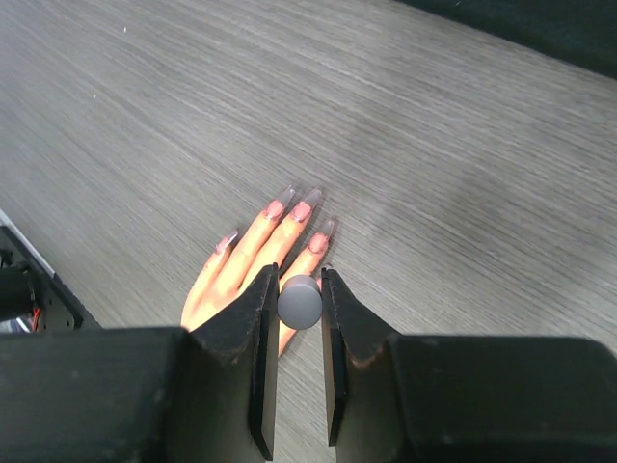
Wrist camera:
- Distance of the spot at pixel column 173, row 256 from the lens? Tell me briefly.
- Looks like 32.7 centimetres.
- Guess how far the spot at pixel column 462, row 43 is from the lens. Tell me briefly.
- Depth: 19.4 centimetres.
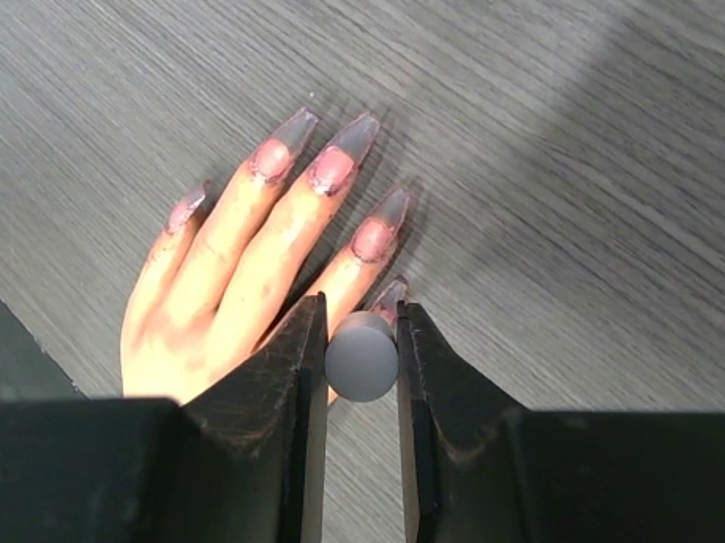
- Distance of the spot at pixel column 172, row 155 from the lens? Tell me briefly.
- Looks like 22.4 centimetres.
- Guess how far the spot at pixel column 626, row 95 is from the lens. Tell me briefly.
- Depth: 12.7 centimetres.
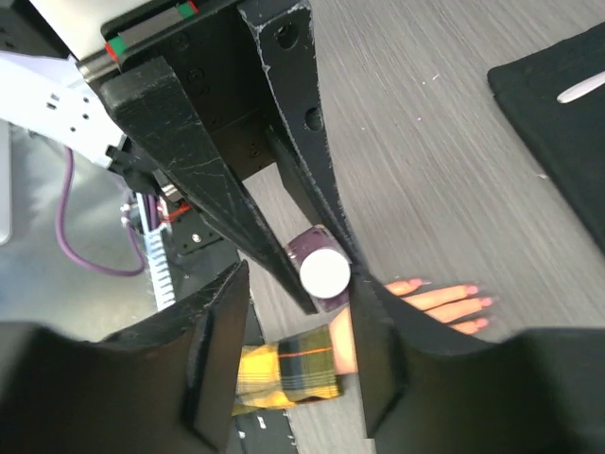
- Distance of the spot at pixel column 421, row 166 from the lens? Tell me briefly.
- Looks like 45.8 centimetres.
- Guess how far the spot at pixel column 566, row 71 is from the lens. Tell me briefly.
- Depth: 43.8 centimetres.
